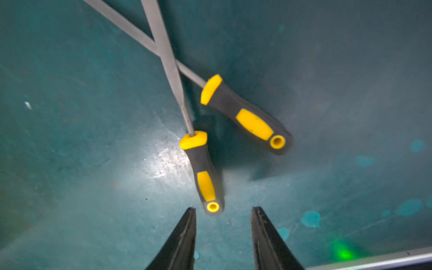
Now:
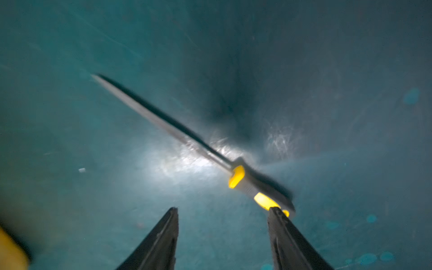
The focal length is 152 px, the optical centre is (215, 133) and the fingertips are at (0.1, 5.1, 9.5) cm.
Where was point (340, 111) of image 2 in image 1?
out of view
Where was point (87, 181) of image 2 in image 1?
[37, 120]
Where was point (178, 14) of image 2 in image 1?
out of view
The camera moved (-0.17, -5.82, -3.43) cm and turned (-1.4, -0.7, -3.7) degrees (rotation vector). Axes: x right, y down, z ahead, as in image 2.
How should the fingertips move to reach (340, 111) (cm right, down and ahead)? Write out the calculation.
In image 1: out of view, so can't triangulate
Estimated depth ≈ 10.7 cm
Right of the camera = (x − centre x) × depth ÷ focal length = (340 − 215) × 10.7 ÷ 152 = 8.8 cm
Down from the camera = (y − centre y) × depth ÷ focal length = (111 − 133) × 10.7 ÷ 152 = -1.5 cm
Offset = (right, down, depth) − fingertips = (8.8, -1.5, 10.7) − (0.1, 5.1, 9.5) = (8.7, -6.6, 1.2) cm
Would closing now pinch that exact spot? no
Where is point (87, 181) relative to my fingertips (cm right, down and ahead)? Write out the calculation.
In image 1: (37, 120)
Lens distortion: small
With the camera's turn undone = (37, 120) rotated by (1.4, 0.7, 3.7) degrees = (42, 105)
Disparity in y = 105 − 181 = -76 px
Pixels from centre = 105 − 133 = -28 px
Depth = (focal length × move down − pixels from centre × move ahead) ÷ disparity = (152 × (-5.82) − (-28) × (-3.43)) ÷ (-76) = (-884.64 − 96.04) ÷ (-76) = -980.68 ÷ (-76) = 12.9 cm
Right of the camera ≈ -11.0 cm
Down from the camera ≈ 3.8 cm
Offset = (right, down, depth) − fingertips = (-11.0, 3.8, 12.9) − (0.1, 5.1, 9.5) = (-11.1, -1.3, 3.4) cm
Would closing now pinch that exact spot? no
